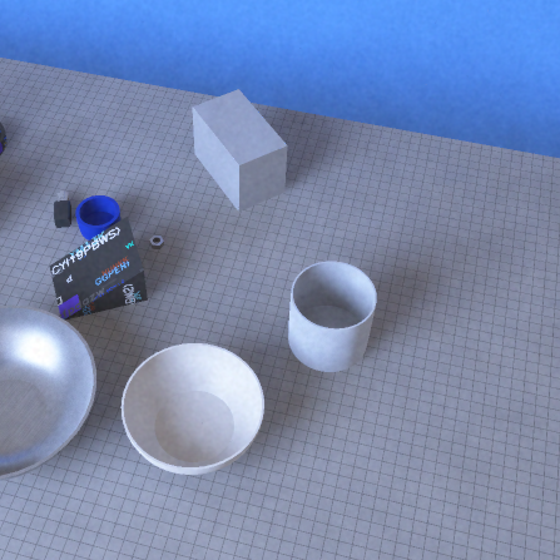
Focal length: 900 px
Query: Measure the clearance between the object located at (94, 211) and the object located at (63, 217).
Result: ~9 millimeters
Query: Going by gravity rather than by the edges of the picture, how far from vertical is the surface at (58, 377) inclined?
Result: ~54 degrees
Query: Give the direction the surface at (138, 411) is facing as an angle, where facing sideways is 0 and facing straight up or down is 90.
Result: ~38 degrees
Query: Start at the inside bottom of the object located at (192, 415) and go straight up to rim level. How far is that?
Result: ~39 millimeters
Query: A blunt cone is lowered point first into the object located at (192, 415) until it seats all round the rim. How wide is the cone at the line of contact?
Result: ~117 millimeters
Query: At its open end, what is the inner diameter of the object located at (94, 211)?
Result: ~38 millimeters
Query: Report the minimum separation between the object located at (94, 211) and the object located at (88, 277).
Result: ~13 millimeters
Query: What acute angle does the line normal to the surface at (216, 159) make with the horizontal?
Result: ~0 degrees
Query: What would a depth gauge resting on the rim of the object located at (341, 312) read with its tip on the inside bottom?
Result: ~67 millimeters
